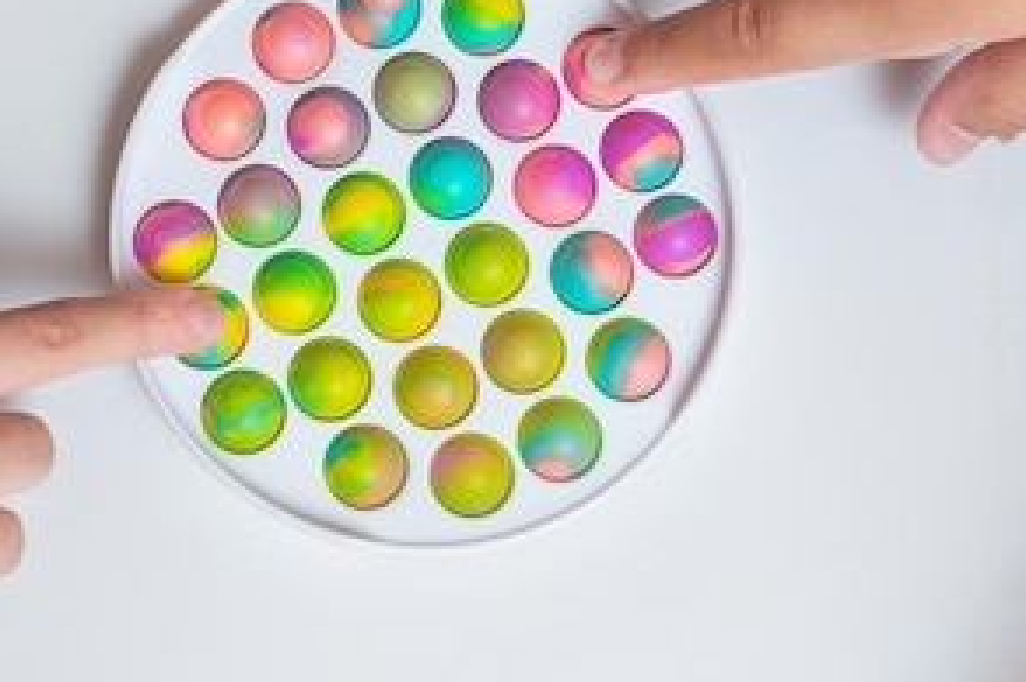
Estimate depth: the pop it fidget toy. Use cm. Format: JSON

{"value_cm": 74}

I'd like to know the distance between the spot at pixel 653,208 and the pop it fidget toy at 421,246. Use cm. Format: JSON

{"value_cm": 5}

how far away is the spot at pixel 653,208 from the camera in this shot
Use cm. Format: JSON

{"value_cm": 74}

The spot at pixel 498,320 is how far from the camera (cm)? Format: JSON

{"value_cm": 73}

